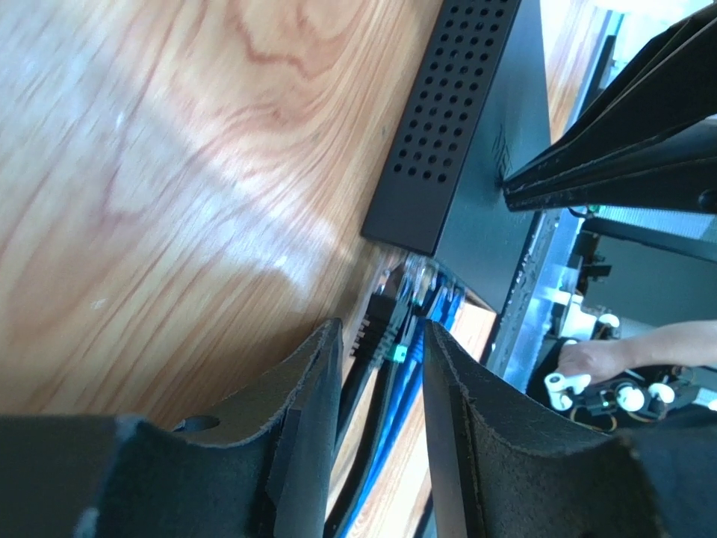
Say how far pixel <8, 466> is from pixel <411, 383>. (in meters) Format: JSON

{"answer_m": 0.155}

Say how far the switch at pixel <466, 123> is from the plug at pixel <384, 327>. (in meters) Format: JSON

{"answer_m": 0.067}

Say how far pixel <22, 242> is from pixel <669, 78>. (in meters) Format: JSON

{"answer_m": 0.142}

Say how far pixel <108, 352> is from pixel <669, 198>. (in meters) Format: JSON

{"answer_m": 0.148}

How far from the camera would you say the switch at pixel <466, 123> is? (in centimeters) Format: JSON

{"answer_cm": 14.4}

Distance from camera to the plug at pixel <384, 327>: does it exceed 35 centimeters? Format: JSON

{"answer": false}

